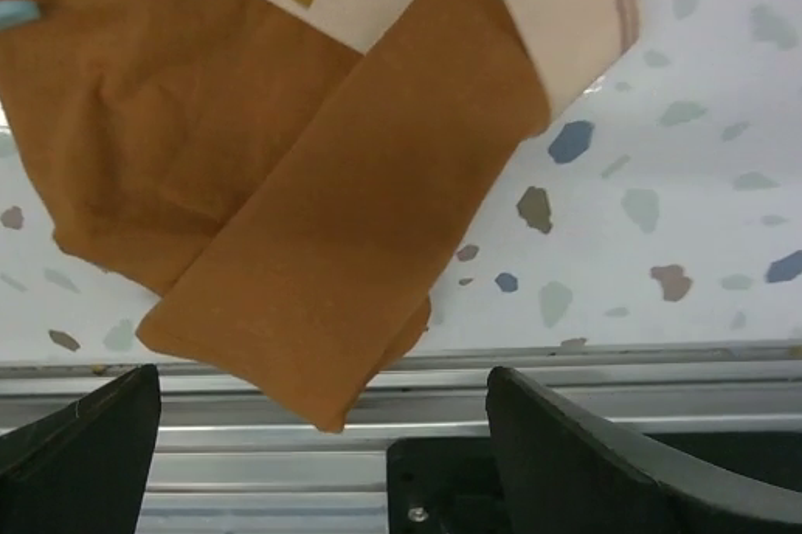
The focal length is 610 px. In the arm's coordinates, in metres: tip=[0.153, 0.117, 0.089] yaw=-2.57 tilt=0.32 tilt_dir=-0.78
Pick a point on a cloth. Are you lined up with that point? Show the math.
Cloth: at (283, 163)
Where the gripper would land: (336, 278)
Error right in the image ≈ -0.016 m
Error up in the image ≈ 0.036 m
Image right, in the arm's axes = (cos(yaw), sin(yaw)) = (cos(-2.57), sin(-2.57)) = (-0.841, -0.541)
Image up, in the arm's axes = (-sin(yaw), cos(yaw)) = (0.541, -0.841)
Move = error right × image right + error up × image up = -0.016 × (-0.841, -0.541) + 0.036 × (0.541, -0.841) = (0.033, -0.022) m
Target = tip + move = (0.153, 0.117) + (0.033, -0.022) = (0.186, 0.095) m
Distance to move = √(0.033² + (-0.022)²) = 0.040 m
Lined up (within 0.02 m)? 0.040 ≥ 0.02, so no
